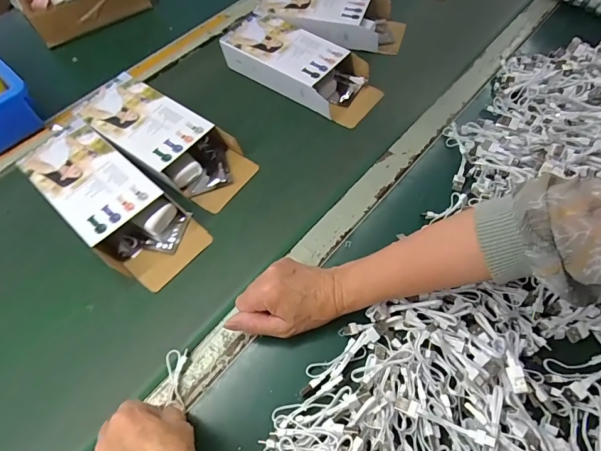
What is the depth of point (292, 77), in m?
0.57
